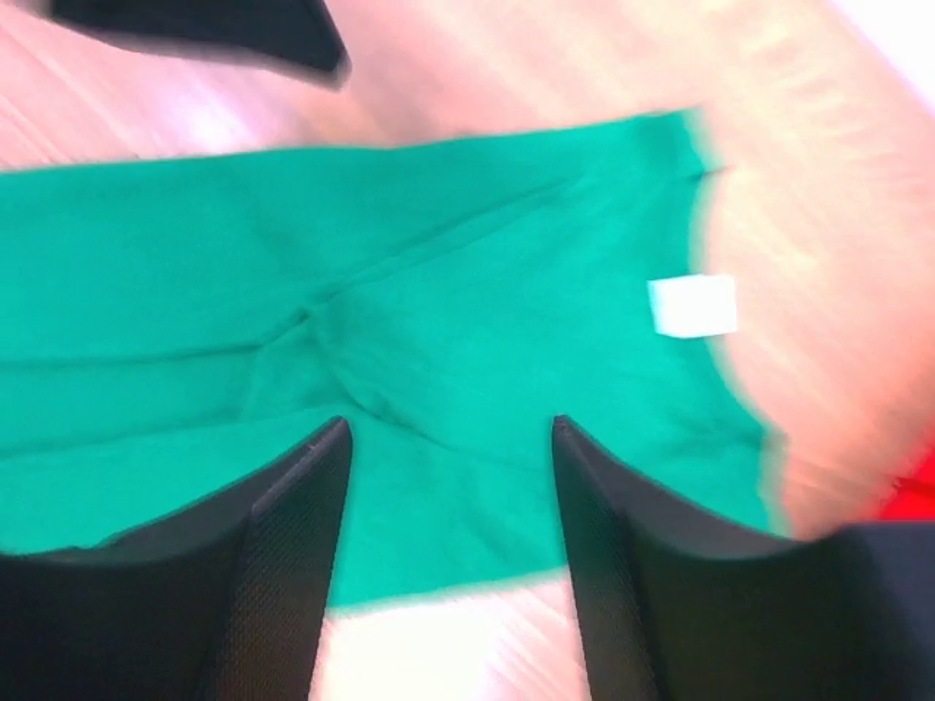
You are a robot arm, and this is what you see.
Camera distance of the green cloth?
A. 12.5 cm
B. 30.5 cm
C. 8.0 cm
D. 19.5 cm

B.

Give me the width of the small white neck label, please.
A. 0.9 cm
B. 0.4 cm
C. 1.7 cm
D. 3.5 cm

D.

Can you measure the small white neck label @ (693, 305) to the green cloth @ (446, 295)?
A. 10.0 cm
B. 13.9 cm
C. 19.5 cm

B.

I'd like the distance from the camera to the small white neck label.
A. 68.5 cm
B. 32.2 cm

B.

